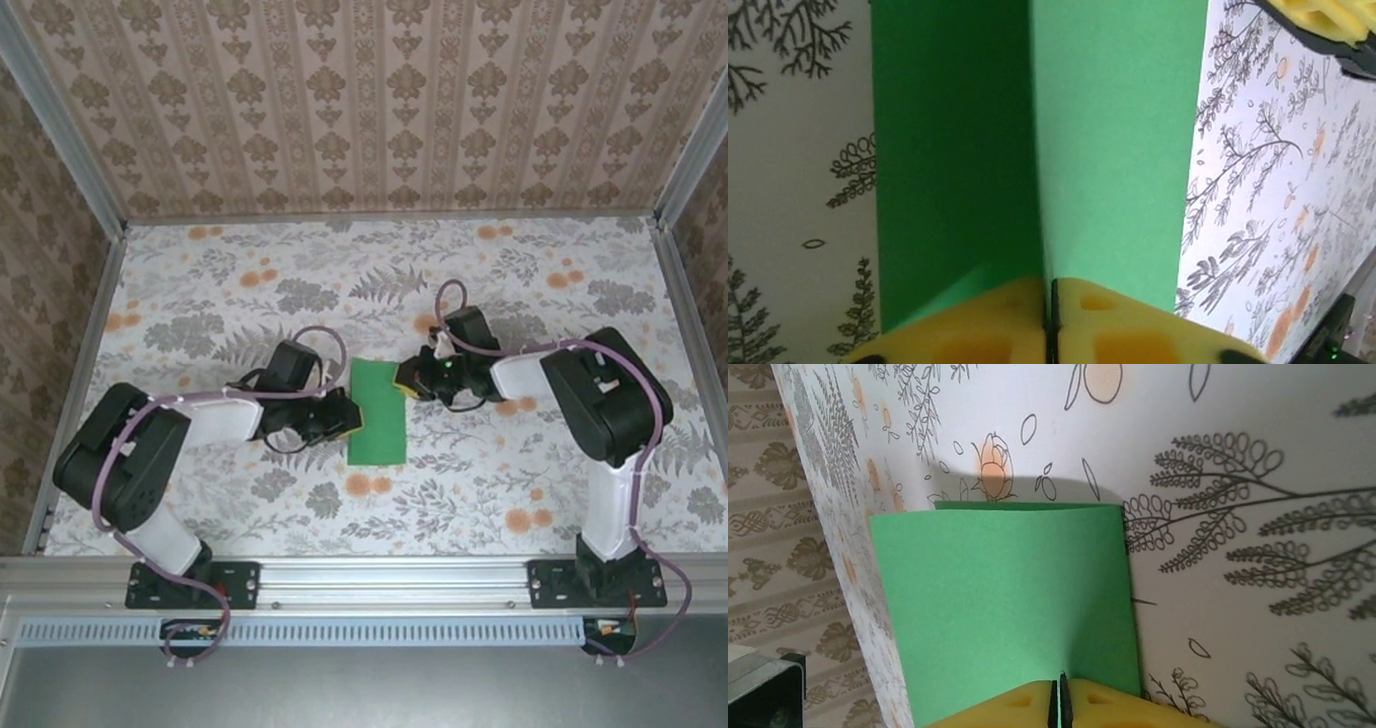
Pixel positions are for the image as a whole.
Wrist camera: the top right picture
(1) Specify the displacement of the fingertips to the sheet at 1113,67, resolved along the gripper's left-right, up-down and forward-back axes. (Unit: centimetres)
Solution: 1.5 centimetres to the right / 3.3 centimetres up / 3.9 centimetres forward
